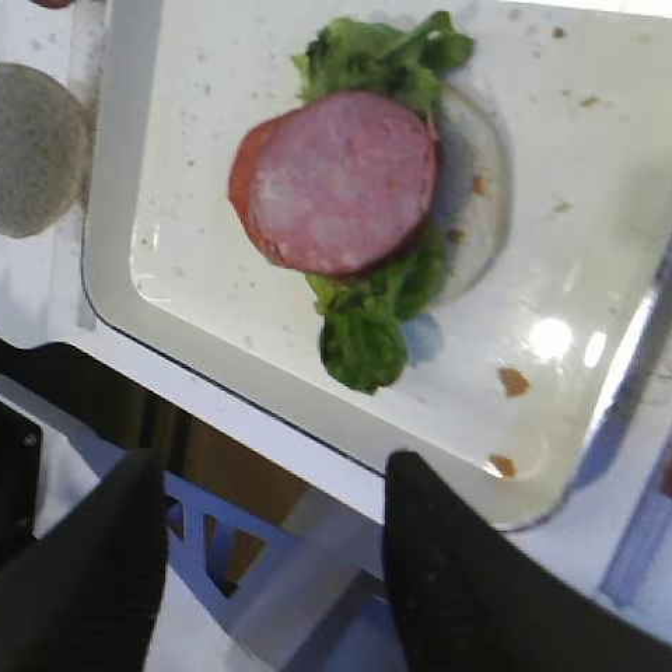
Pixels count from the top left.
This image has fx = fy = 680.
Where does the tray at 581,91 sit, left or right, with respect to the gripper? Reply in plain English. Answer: With respect to the fingers, the tray at 581,91 is located on the right.
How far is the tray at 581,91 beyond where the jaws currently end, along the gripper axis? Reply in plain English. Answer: Along where the gripper points, the separation between its tips and the tray at 581,91 is 124 millimetres.
